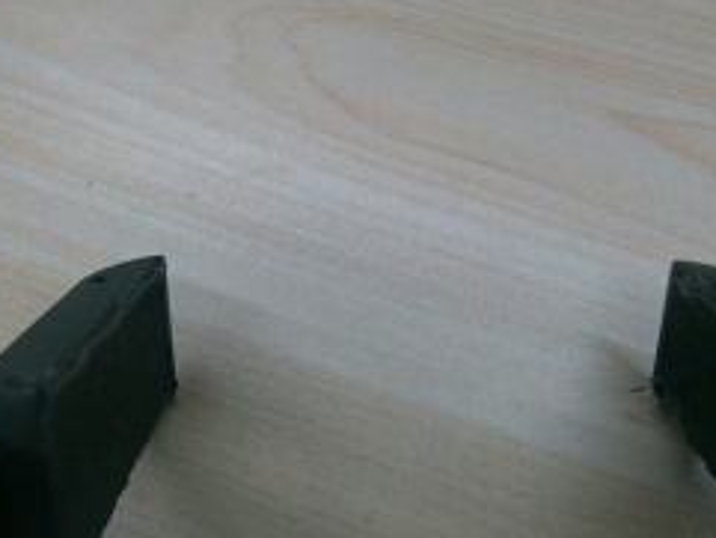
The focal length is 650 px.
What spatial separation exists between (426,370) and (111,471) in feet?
0.175

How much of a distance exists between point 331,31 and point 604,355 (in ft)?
0.294

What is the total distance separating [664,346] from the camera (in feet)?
0.296

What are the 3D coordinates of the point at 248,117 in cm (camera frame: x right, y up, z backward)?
(-2.3, 3.1, -13.2)

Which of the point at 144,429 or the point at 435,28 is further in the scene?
the point at 435,28

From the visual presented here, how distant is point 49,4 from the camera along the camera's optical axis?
0.483 ft

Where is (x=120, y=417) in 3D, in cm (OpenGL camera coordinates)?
(-2.7, -1.7, -7.4)

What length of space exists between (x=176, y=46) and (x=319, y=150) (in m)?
0.043

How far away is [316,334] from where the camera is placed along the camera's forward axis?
111 millimetres

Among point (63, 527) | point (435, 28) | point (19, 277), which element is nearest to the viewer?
point (63, 527)

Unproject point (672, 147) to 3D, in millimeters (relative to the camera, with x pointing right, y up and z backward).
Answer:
(63, 25, -129)

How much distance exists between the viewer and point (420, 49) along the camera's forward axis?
141mm

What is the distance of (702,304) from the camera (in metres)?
0.080

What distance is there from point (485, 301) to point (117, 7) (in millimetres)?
108

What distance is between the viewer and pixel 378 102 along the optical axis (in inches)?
5.27

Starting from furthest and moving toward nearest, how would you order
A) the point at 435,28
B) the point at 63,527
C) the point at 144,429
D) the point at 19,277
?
the point at 435,28 → the point at 19,277 → the point at 144,429 → the point at 63,527

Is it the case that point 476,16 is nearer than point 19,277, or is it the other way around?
point 19,277

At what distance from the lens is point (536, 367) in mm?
108

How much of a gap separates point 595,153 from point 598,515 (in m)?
0.068

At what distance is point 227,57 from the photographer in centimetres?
14.0

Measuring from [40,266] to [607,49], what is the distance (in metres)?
0.125

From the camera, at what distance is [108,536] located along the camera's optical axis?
0.096 m
